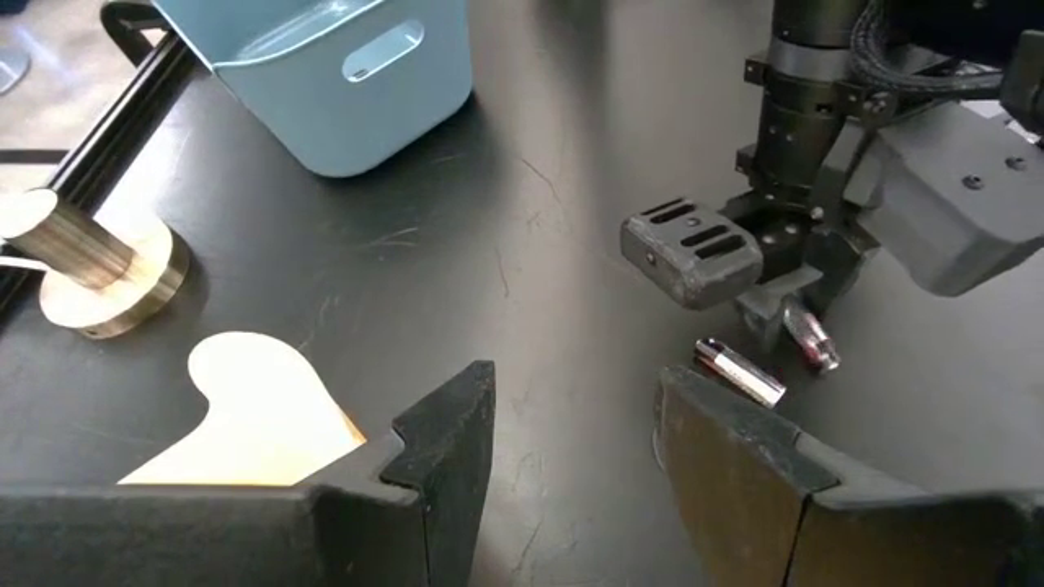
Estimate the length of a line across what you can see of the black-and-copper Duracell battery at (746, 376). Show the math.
True size ~ 5.3 cm
Endpoints: (697, 343), (779, 399)
Size in pixels = sqrt((779 - 697)**2 + (399 - 343)**2) = 99 px
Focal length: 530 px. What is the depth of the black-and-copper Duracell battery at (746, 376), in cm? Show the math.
Depth = focal length * true size / size in pixels = 530 * 5.3 / 99 = 28.4 cm
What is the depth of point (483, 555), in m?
0.273
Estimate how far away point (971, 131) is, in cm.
18.9
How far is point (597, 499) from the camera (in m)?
0.280
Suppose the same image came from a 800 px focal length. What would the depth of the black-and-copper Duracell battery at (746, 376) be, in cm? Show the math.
Depth = focal length * true size / size in pixels = 800 * 5.3 / 99 = 42.8 cm
